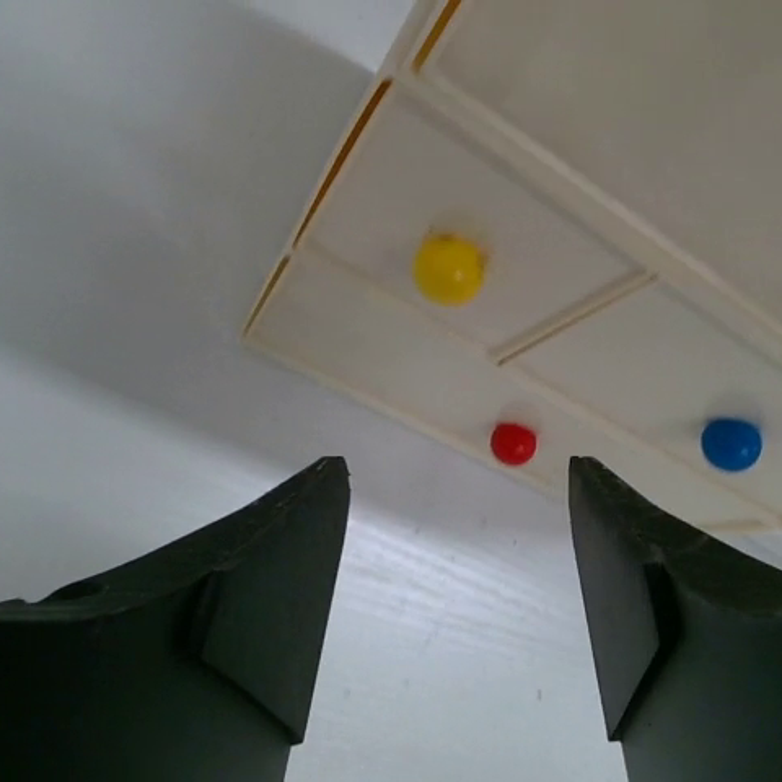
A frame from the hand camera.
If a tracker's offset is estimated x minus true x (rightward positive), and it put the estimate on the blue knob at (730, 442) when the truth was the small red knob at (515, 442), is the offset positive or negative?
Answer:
Positive.
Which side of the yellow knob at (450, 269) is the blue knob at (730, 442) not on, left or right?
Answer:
Left.
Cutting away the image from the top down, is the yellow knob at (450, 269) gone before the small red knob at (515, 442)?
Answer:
Yes.
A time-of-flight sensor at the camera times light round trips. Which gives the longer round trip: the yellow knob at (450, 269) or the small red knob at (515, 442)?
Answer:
The small red knob.
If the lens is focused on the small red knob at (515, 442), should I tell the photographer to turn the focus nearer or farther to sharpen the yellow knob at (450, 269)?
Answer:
Nearer.
